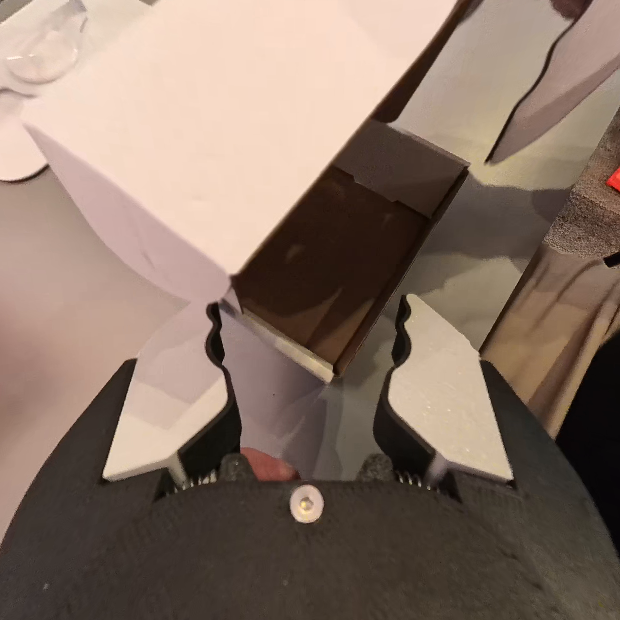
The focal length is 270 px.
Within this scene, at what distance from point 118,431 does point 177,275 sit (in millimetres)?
40

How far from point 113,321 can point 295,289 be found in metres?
0.133

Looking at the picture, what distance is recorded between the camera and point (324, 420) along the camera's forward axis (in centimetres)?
17.7

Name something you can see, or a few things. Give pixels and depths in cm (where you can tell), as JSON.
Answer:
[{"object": "white mailer box", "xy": [202, 131], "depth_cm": 5.6}, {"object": "clear glass", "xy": [44, 54]}]

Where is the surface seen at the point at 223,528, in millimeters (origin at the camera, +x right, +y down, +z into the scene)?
(-15, 37, 45)

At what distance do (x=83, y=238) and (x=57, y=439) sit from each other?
0.147m

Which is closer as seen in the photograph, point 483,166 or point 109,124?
point 109,124

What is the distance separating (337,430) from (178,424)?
13.0 centimetres

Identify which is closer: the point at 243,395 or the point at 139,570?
the point at 139,570

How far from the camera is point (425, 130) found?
0.242 metres

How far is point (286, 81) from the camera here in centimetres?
6.2

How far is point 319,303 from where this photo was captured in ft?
0.647

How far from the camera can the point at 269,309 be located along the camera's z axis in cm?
19.5

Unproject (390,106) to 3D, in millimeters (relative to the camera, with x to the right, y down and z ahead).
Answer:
(47, -117, 160)

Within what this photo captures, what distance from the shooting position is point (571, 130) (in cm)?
24.1

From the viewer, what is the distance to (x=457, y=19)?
114mm

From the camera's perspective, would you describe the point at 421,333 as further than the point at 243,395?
No

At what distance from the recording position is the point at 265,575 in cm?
4.0
